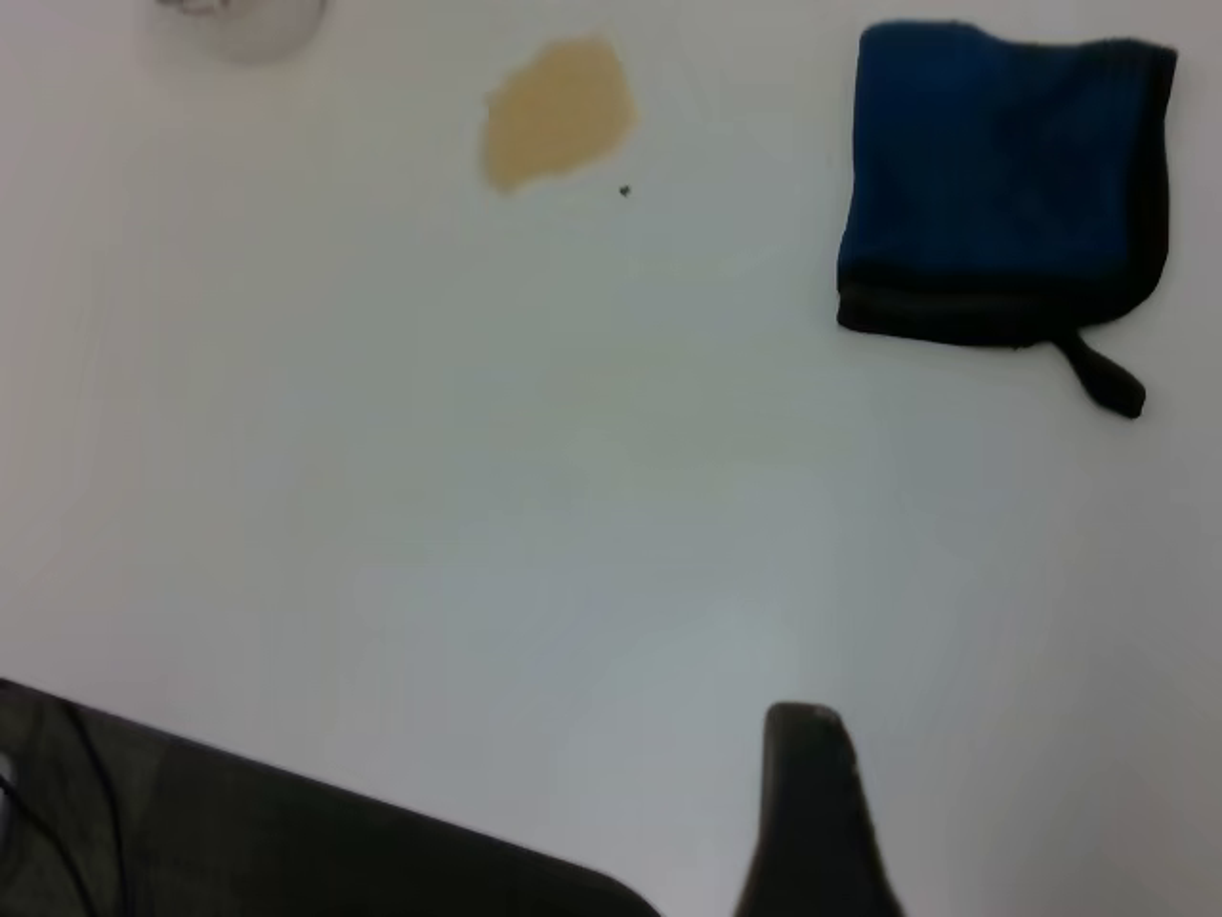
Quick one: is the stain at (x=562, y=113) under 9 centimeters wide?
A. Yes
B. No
A.
